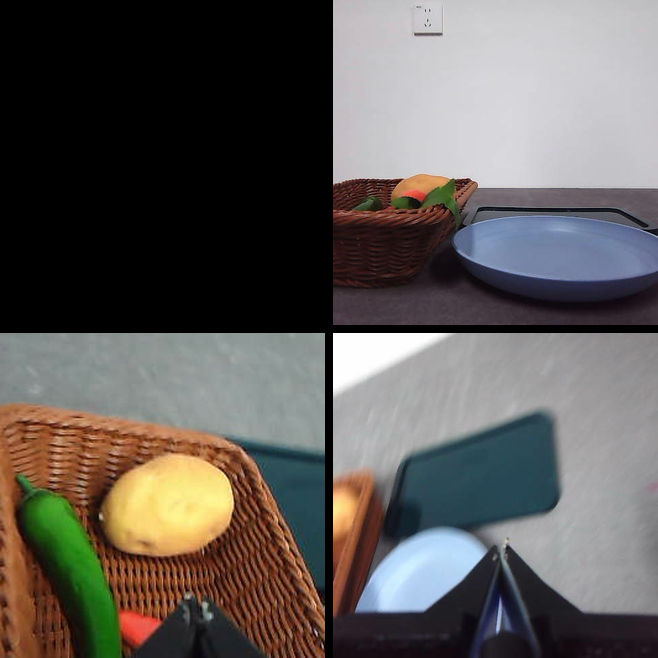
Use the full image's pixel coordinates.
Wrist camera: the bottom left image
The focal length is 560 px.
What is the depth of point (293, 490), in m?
0.52
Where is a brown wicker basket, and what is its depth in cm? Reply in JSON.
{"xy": [3, 578], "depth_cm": 26.1}
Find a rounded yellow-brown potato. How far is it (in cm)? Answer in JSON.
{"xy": [166, 504], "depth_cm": 33.2}
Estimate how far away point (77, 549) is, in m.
0.31
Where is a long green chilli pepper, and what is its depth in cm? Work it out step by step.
Pixel: (71, 571)
Edges: (51, 583), (100, 564)
Span in pixels = √((100 − 51)² + (583 − 564)²) = 53 px
True span ≈ 3.0 cm
Distance = focal length × true span ÷ span in pixels = 560 × 3.0 ÷ 53 = 31.7 cm
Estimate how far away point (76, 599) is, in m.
0.30
